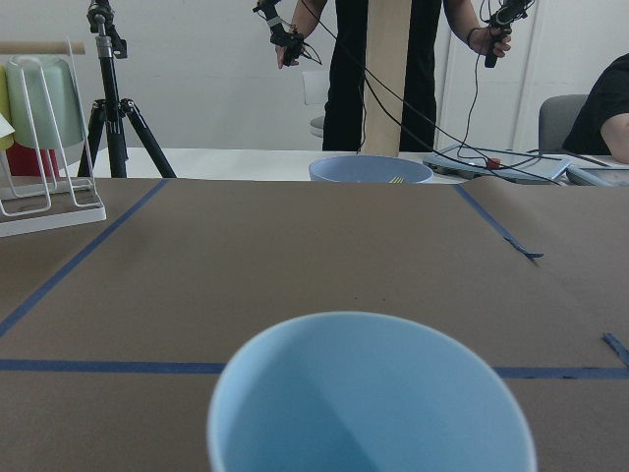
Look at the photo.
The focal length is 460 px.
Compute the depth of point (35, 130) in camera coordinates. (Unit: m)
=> 0.464 meters
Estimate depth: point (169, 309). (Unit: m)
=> 0.328 meters
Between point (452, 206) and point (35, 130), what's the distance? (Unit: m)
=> 0.462 meters
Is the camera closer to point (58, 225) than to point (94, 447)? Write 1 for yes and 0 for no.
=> 0
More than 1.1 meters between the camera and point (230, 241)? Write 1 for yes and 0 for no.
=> 0
